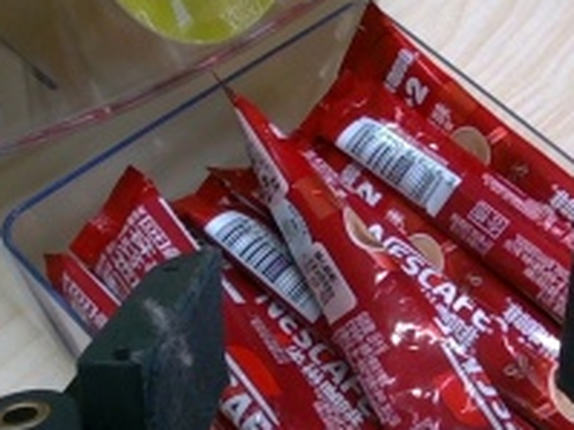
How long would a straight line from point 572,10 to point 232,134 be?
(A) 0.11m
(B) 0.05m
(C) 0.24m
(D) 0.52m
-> C
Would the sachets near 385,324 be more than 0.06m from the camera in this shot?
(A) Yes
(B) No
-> A
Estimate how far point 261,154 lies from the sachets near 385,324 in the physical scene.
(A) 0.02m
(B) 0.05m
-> B
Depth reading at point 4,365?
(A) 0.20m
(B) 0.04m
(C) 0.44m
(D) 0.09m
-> A
